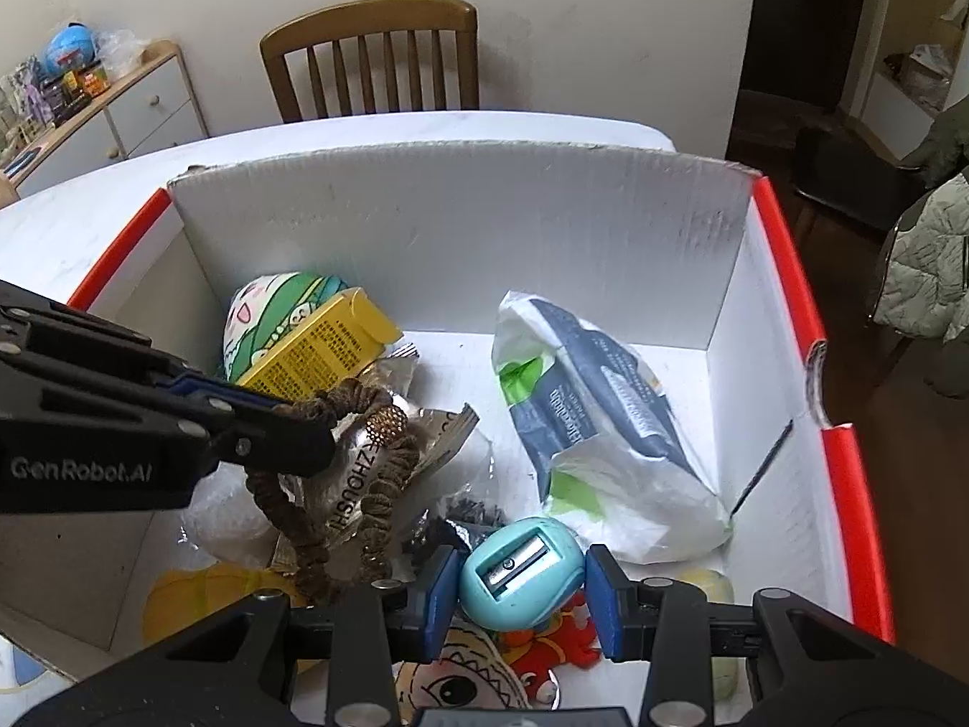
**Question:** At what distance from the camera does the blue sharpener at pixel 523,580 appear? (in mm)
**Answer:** 133 millimetres.

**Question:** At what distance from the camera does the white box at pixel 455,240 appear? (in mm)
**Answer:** 230 millimetres.

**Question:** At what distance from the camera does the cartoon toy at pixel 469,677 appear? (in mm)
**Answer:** 148 millimetres.

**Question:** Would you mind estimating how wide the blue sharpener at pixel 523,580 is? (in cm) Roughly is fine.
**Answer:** 3 centimetres.

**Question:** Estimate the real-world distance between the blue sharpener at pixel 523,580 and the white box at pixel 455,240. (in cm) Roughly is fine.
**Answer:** 16 centimetres.

